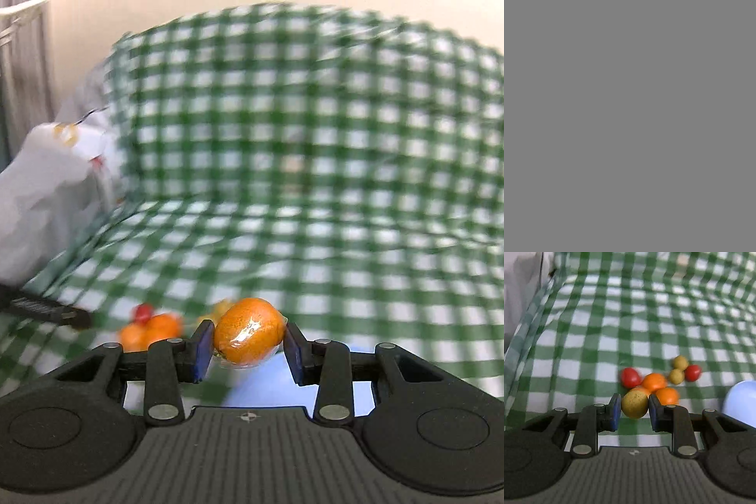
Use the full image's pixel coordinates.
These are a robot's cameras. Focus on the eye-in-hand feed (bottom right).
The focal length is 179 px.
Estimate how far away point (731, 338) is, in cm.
40.8
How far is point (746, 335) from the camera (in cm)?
43.4
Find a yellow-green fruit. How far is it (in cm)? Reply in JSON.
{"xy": [634, 405], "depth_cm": 13.5}
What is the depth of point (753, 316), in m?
0.498
